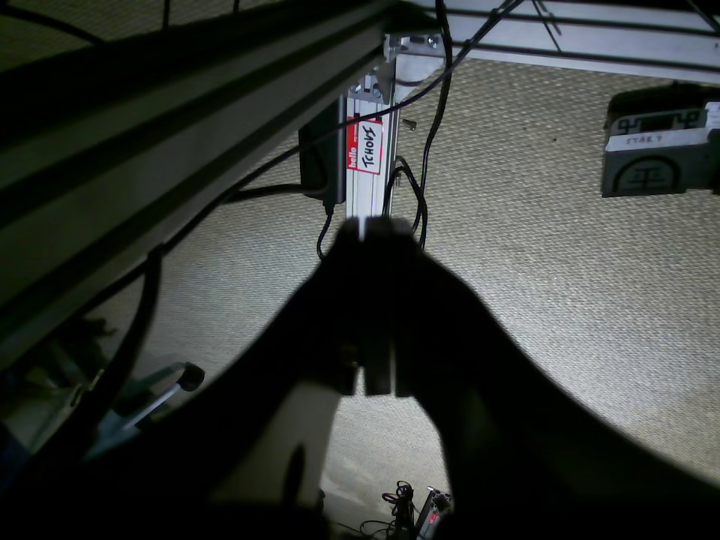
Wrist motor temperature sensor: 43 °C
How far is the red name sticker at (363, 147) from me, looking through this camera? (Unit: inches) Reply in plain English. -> From the viewpoint of this photo, the red name sticker at (363, 147) is 23.5 in away.
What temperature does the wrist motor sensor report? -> 43 °C
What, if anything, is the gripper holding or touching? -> Nothing visible.
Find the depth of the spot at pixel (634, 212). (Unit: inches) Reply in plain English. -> From where the picture was taken, the spot at pixel (634, 212) is about 22.1 in away.
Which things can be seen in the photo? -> The photo shows a dark gripper, metal frame bars, black cables, a red and white name sticker, a black object with a white label, and a carpeted floor.
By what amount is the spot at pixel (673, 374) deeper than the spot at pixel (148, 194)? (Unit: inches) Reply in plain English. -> The camera's distance to the spot at pixel (673, 374) is greater than its distance to the spot at pixel (148, 194) by 20.3 in.
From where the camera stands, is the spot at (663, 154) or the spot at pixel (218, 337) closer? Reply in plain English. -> Between the spot at (663, 154) and the spot at pixel (218, 337), the lens is nearest to the spot at (663, 154).
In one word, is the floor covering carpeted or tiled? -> Carpeted
